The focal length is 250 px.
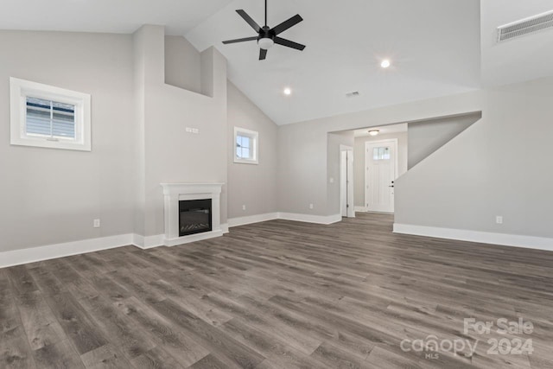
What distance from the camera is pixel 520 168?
166 inches

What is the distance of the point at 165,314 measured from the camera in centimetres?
209

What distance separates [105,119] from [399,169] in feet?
28.2

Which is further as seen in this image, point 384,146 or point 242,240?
point 384,146

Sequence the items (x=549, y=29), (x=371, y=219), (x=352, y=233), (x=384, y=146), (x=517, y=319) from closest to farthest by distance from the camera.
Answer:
(x=517, y=319) < (x=549, y=29) < (x=352, y=233) < (x=371, y=219) < (x=384, y=146)

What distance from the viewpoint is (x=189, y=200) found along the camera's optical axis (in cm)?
469

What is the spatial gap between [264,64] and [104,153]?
11.9ft

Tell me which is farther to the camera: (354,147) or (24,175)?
(354,147)

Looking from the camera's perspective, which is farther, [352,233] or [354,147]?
[354,147]

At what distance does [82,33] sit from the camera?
3.95 metres

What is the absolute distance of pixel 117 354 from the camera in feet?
5.23

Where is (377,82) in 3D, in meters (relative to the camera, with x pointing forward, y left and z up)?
(5.05, -2.03, 2.06)

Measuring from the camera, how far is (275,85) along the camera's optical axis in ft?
19.9

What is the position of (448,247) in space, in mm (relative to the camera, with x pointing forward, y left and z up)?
(4191, -2886, -1056)

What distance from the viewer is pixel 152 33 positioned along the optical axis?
14.4ft

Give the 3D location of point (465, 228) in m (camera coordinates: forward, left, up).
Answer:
(4.71, -3.55, -0.83)

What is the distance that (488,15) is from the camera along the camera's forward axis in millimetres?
3215

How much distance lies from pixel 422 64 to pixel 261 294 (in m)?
4.63

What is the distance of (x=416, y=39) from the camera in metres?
4.04

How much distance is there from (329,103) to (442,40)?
2.55 m

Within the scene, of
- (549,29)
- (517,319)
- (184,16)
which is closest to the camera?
(517,319)

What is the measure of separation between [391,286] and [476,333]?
85 cm

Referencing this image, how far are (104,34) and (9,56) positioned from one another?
139 centimetres
